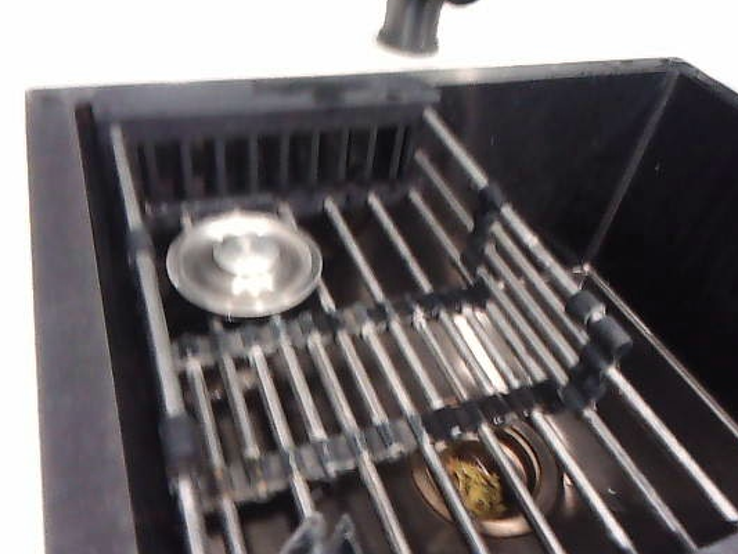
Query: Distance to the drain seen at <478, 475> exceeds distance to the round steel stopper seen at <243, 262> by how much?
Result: 115 mm
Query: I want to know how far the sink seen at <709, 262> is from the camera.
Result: 504 mm
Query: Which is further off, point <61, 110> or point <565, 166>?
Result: Point <565, 166>
